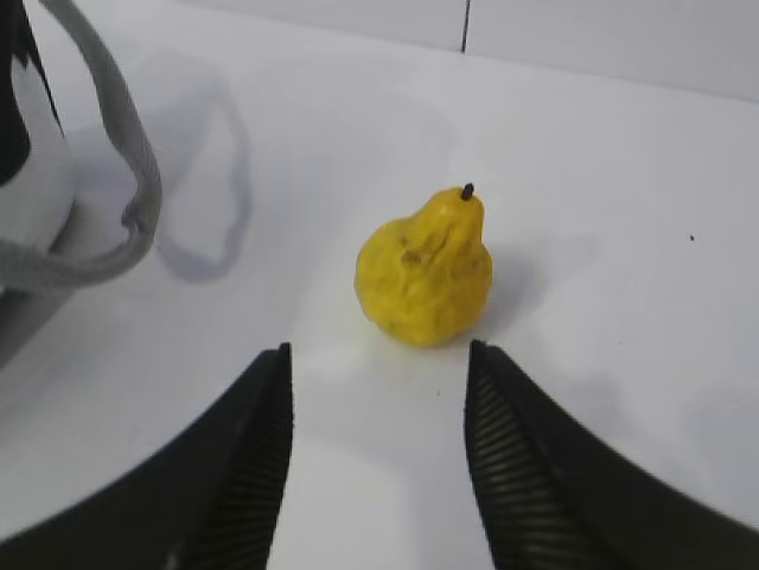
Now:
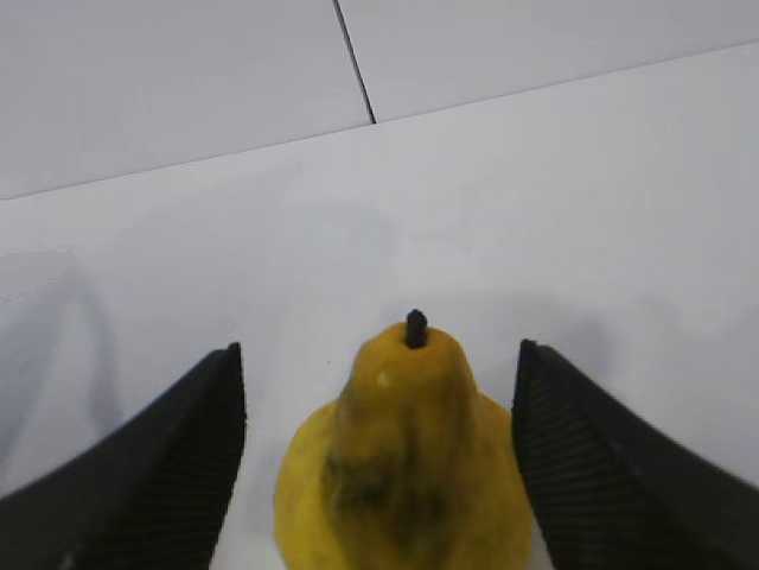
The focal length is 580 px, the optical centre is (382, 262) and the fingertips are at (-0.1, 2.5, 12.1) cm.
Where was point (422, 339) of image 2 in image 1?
[469, 197]
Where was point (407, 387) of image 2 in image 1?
[453, 216]
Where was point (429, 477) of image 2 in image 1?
[444, 259]
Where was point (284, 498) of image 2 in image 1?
[368, 252]
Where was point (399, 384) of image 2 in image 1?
[450, 213]
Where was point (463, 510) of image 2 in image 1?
[454, 279]
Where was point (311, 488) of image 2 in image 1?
[388, 248]
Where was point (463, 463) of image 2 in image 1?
[462, 260]
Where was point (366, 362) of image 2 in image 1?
[438, 199]
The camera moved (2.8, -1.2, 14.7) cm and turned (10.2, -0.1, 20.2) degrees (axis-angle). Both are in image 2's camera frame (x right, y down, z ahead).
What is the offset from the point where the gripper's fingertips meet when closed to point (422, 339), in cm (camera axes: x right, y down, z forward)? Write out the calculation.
In image 1: (469, 197)
Lens distortion: small
With the camera's turn undone = (469, 197) rotated by (-10.2, 0.1, -20.2) degrees = (460, 272)
Parallax in y = 272 - 339 = -67 px
Pixels from centre = 272 - 262 = 10 px
Depth = (focal length · move down - pixels from centre · move ahead) / parallax = (580 · (-1.2) - 10 · 14.7) / (-67) = (-696 - 147) / (-67) = -843 / (-67) = 12.6 cm
Right of the camera = (x - centre x) · depth / focal length = (422 - 382) · 12.6 / 580 = 0.9 cm
Down from the camera = (y - centre y) · depth / focal length = (339 - 262) · 12.6 / 580 = 1.7 cm
From the fingertips = (right, down, depth) - fingertips = (0.9, 1.7, 12.6) - (-0.1, 2.5, 12.1) = (1.0, -0.8, 0.5) cm
Would closing now pinch that exact spot? maybe
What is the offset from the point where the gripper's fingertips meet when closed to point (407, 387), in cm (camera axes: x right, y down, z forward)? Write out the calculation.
In image 1: (453, 216)
Lens distortion: small
With the camera's turn undone = (453, 216) rotated by (-10.2, 0.1, -20.2) degrees = (452, 296)
Parallax in y = 296 - 387 = -91 px
Pixels from centre = 296 - 262 = 34 px
Depth = (focal length · move down - pixels from centre · move ahead) / parallax = (580 · (-1.2) - 34 · 14.7) / (-91) = (-696 - 499.8) / (-91) = -1195.8 / (-91) = 13.1 cm
Right of the camera = (x - centre x) · depth / focal length = (407 - 382) · 13.1 / 580 = 0.6 cm
Down from the camera = (y - centre y) · depth / focal length = (387 - 262) · 13.1 / 580 = 2.8 cm
From the fingertips = (right, down, depth) - fingertips = (0.6, 2.8, 13.1) - (-0.1, 2.5, 12.1) = (0.7, 0.3, 1.0) cm
Would closing now pinch that exact spot? maybe
